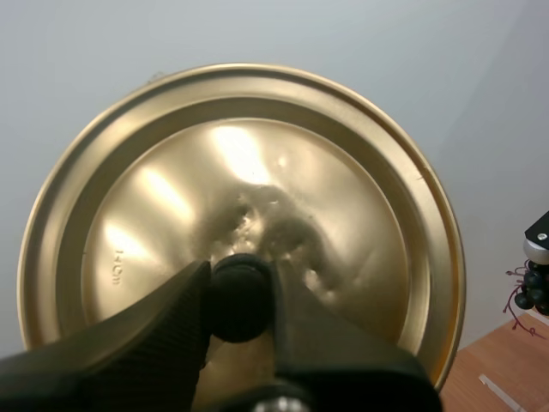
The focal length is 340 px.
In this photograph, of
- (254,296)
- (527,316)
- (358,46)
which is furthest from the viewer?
(527,316)

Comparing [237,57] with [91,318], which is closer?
[91,318]

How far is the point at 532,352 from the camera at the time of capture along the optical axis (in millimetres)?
537

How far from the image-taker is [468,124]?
1.642 ft

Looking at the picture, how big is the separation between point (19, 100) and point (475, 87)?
585 millimetres

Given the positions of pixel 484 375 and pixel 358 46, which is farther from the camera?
pixel 484 375

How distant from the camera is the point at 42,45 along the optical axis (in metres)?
0.34

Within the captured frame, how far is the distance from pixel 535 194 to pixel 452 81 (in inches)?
10.50

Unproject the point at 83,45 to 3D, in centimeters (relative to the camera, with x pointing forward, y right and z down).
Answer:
(35.3, -21.1, -17.1)

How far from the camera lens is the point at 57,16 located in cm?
34.2

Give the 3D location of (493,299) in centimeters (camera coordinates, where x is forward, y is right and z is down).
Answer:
(60.4, 38.9, 17.4)

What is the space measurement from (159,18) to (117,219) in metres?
0.31

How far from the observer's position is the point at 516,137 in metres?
0.53

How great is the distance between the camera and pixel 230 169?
0.504 ft

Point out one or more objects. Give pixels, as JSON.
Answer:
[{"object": "lid", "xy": [258, 172]}]

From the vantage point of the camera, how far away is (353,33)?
0.42 metres

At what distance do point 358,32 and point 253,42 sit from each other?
139 millimetres

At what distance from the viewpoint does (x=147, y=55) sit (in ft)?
1.21
